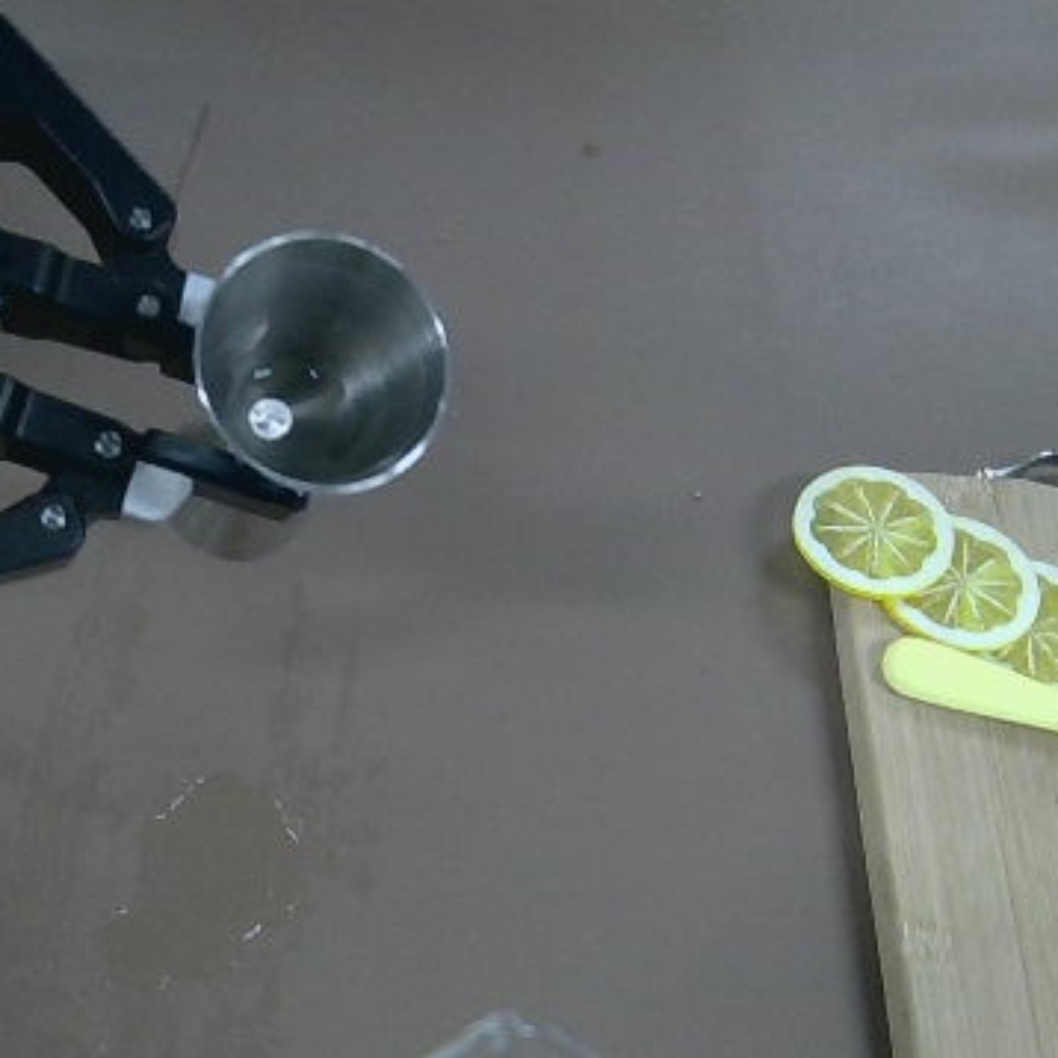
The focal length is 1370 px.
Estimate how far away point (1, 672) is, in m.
0.490
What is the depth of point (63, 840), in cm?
46.3
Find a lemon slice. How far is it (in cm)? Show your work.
Position in the image: (873, 527)
Opposite edges: (793, 533), (950, 533)
Size in the image = 950 − 793 = 157 px
Real size ≈ 5.8 cm
Distance = focal length × real size ÷ size in the image = 1370 × 5.8 ÷ 157 = 50.6 cm
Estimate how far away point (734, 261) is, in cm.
60.1
